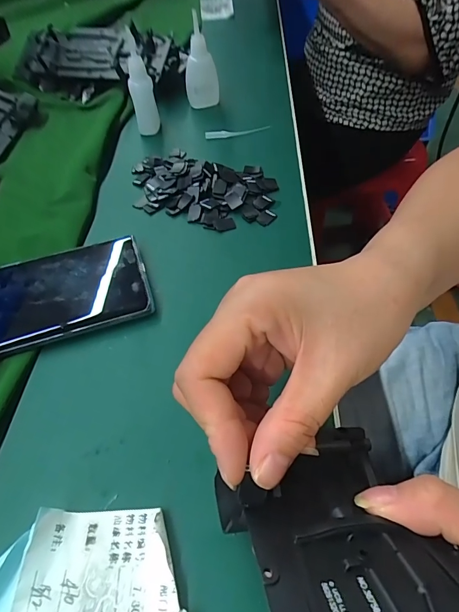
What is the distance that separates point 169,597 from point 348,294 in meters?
0.14

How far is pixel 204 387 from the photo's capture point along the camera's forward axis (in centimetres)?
12.8

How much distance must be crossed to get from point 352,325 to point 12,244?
25.4cm

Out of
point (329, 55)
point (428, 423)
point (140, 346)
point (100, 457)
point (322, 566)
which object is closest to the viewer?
point (322, 566)

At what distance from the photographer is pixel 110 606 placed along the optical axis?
15.3 cm

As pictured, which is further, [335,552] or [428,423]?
[428,423]

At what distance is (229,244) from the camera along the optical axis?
285 mm

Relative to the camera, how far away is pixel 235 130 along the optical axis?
0.37m

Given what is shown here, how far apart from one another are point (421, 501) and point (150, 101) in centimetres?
39.1

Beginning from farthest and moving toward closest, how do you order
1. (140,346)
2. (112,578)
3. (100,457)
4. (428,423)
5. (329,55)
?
(329,55) → (428,423) → (140,346) → (100,457) → (112,578)

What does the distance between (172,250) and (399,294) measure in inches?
6.99

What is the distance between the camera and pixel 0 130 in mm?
377

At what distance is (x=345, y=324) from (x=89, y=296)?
0.550 ft

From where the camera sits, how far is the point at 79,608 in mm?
153

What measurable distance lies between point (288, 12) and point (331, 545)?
851 millimetres

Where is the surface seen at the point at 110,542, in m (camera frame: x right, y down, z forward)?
(-0.053, 0.105, 0.167)

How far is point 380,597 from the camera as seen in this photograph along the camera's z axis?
0.11m

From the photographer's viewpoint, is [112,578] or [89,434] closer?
[112,578]

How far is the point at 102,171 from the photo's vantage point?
337 millimetres

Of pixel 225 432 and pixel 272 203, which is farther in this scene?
pixel 272 203

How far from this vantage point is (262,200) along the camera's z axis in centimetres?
30.4

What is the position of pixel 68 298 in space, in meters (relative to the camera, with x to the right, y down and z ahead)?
(-0.102, -0.005, 0.240)

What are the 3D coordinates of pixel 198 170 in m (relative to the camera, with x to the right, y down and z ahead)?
(-0.026, -0.113, 0.316)
